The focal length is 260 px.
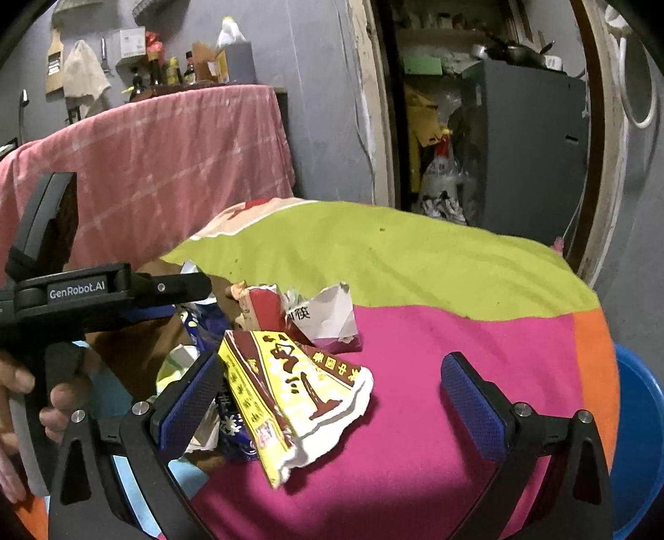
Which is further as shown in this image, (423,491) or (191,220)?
(191,220)

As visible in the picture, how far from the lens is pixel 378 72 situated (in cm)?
50.2

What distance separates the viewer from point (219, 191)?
427mm

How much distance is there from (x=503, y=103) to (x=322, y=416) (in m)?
1.039

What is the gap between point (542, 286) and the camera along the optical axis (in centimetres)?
13.6

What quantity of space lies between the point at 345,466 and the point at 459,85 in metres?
1.831

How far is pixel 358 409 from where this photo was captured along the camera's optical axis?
0.102 m

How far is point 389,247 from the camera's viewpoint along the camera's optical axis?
9.10 inches

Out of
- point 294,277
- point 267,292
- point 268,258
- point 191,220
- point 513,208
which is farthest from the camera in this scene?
point 513,208

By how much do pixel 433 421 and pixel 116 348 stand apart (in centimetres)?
24.2

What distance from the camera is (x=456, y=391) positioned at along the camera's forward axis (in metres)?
0.090

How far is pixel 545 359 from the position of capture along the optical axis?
102mm

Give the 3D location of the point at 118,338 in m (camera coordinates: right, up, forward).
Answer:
(-0.192, -0.060, 0.170)

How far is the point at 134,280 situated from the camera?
0.336 feet

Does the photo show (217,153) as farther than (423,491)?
Yes

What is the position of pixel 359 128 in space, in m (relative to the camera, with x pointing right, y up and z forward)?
(0.071, 0.359, 0.589)

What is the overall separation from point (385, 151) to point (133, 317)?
63.6 cm

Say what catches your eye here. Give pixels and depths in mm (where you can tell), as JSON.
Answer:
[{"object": "blue basin", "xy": [641, 440]}, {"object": "grey cabinet", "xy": [531, 143], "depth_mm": 665}, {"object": "dark blue wrapper", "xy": [205, 330], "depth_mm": 137}, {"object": "pink-draped shelf", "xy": [162, 164], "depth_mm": 309}]
